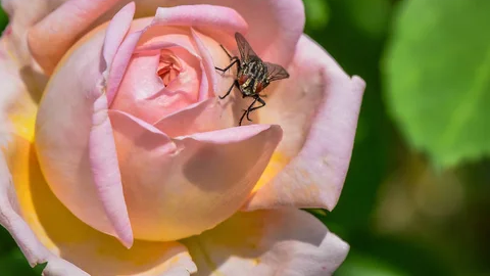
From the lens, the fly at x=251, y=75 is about 8 in away.
